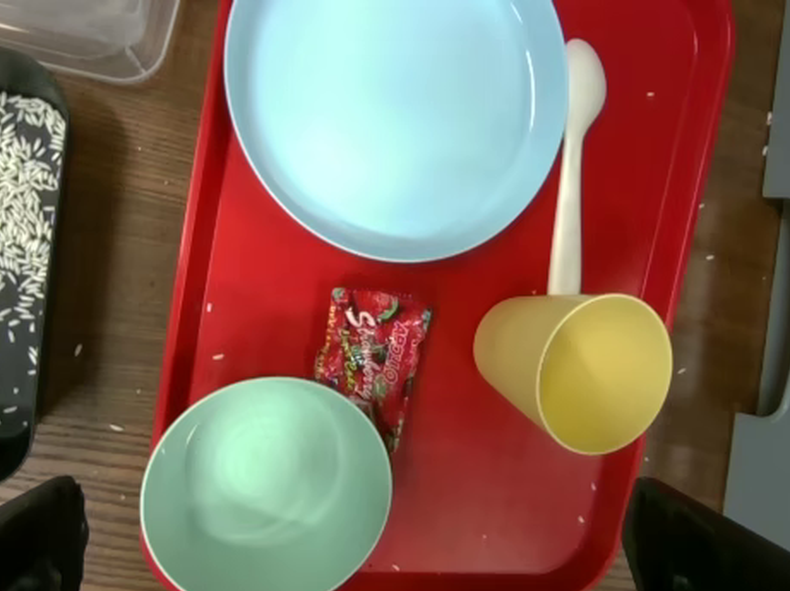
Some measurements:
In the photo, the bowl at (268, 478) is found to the left of the gripper.
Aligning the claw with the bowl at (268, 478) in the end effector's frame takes 5.0 centimetres to the left and 14.7 centimetres down.
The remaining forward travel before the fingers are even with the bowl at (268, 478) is 16.5 centimetres.
